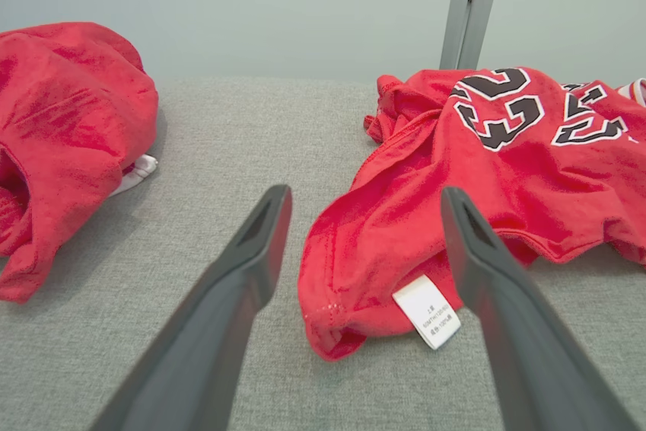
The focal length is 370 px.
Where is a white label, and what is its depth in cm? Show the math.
Position in the image: (420, 299)
Edge pixels: (409, 284), (448, 338)
Size in pixels = √((448 − 409)² + (338 − 284)²) = 67 px
True size ≈ 3.2 cm
Depth = focal length × true size ÷ size in pixels = 370 × 3.2 ÷ 67 = 17.7 cm
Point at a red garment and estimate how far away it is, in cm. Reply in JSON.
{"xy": [38, 126], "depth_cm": 20.3}
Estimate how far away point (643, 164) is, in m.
0.230
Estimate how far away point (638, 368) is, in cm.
17.8
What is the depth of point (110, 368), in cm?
17.1
